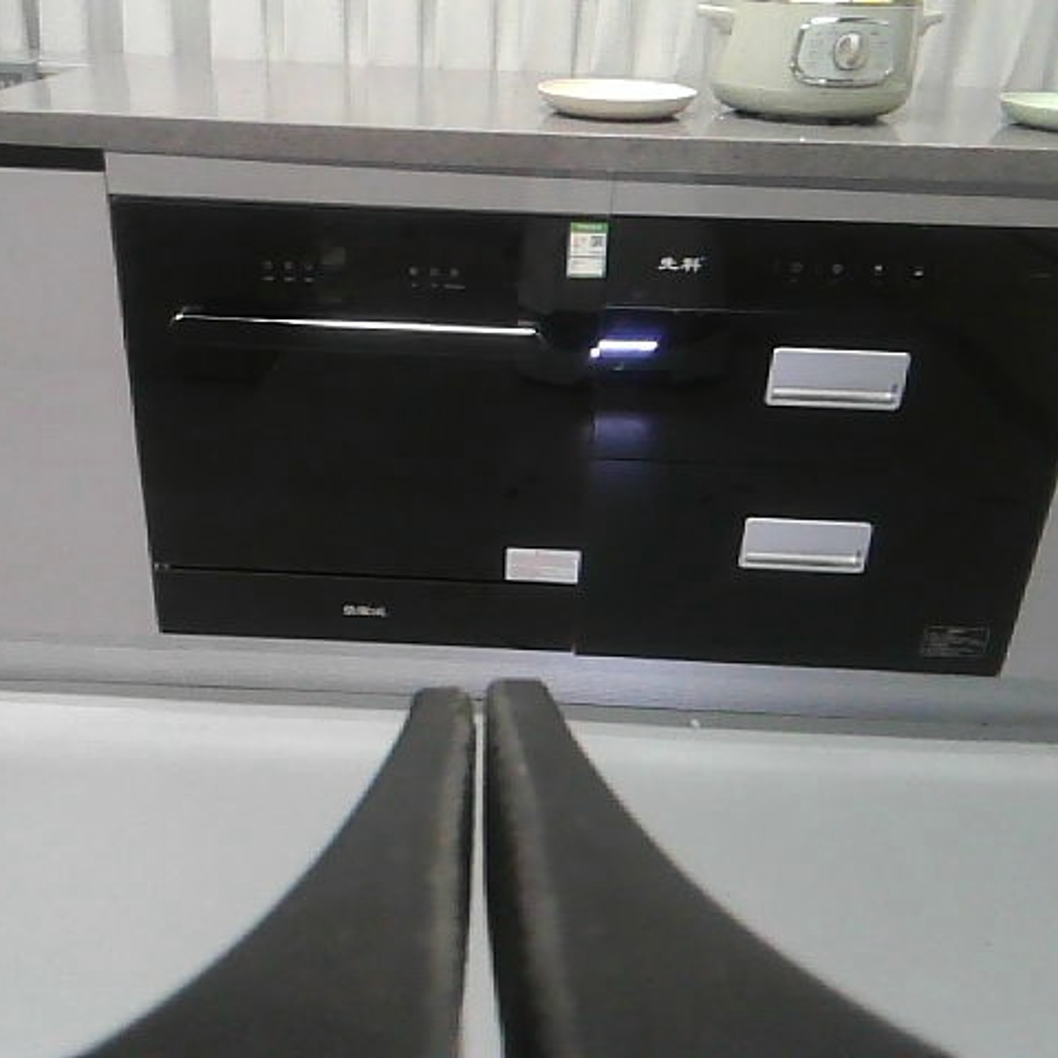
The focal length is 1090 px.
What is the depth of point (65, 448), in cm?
140.5
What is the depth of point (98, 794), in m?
1.395
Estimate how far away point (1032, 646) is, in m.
1.497
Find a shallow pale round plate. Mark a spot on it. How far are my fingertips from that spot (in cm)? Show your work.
Where the fingertips would meet: at (474, 757), depth: about 12.0 cm
Shallow pale round plate: at (580, 98), depth: about 128.1 cm
Forward = object depth - fingertip depth = 128.1 - 12.0 = 116.1 cm
Right of the fingertips: about 12.6 cm
Down from the fingertips: about -47.9 cm
Total distance = sqrt(forward^2 + right^2 + down^2) = sqrt(116.1^2 + 12.6^2 + (-47.9)^2) = 126.2 cm
